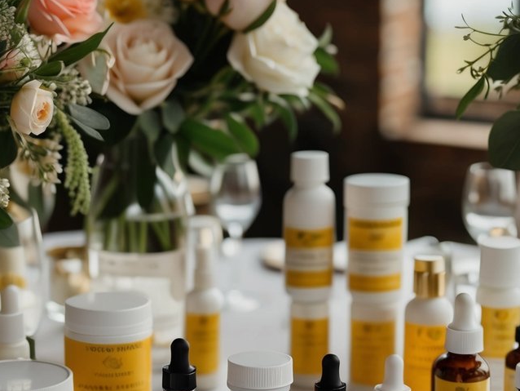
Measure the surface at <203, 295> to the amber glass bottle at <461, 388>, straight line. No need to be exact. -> Estimated: 24 cm.
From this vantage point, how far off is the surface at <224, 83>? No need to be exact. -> The surface at <224, 83> sits about 138 cm away.
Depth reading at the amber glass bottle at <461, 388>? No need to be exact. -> The amber glass bottle at <461, 388> sits about 116 cm away.
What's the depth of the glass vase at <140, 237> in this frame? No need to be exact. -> It's roughly 139 cm from the lens.
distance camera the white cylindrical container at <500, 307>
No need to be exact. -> Its depth is about 126 cm.
